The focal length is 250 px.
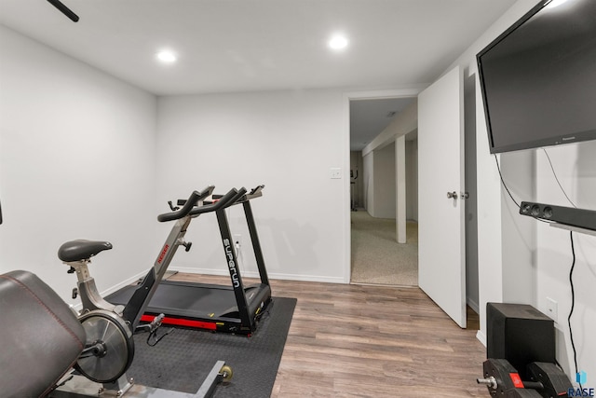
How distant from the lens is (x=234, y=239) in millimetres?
3033

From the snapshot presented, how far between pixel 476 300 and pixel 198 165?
3324 millimetres

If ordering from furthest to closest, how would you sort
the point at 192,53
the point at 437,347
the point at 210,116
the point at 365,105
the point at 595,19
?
the point at 365,105 → the point at 210,116 → the point at 192,53 → the point at 437,347 → the point at 595,19

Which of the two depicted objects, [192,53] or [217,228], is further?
[217,228]

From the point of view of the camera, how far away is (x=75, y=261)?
126cm

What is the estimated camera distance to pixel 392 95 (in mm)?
2742

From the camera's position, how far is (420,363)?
1.58m

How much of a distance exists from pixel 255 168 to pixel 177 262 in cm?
163

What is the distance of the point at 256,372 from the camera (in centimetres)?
150

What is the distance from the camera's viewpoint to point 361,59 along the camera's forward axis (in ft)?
7.20

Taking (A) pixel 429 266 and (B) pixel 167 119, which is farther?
(B) pixel 167 119

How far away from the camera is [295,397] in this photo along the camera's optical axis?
1.32 meters

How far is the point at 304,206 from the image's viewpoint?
294 cm

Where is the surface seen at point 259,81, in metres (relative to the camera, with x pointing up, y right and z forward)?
(1.28, -0.42, 2.69)

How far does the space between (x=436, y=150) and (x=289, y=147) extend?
1549mm

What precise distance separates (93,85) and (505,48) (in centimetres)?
324

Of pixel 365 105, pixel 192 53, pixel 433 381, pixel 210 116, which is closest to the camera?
pixel 433 381

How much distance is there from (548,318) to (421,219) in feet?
4.45

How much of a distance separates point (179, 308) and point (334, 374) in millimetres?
1378

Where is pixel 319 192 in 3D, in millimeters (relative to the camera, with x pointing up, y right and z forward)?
(77, 258, 2904)

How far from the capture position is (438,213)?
2.27 metres

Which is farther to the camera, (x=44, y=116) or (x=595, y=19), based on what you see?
(x=44, y=116)

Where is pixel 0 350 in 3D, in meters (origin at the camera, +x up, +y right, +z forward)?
(-0.42, -0.83, 0.69)
